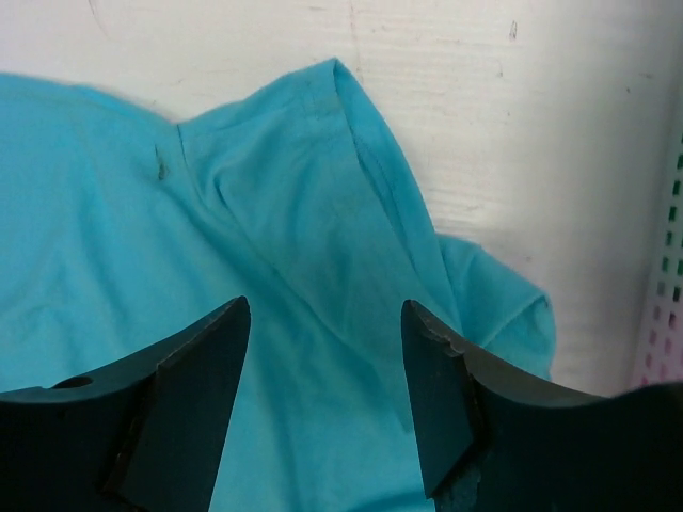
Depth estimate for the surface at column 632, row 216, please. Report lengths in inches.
About 7.6 in.

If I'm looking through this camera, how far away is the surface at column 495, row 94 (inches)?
About 7.4 in.

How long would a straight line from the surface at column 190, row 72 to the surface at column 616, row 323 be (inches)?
About 9.2 in.

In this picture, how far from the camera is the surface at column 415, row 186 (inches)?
About 7.4 in.

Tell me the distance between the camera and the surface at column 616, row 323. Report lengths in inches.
About 7.8 in.

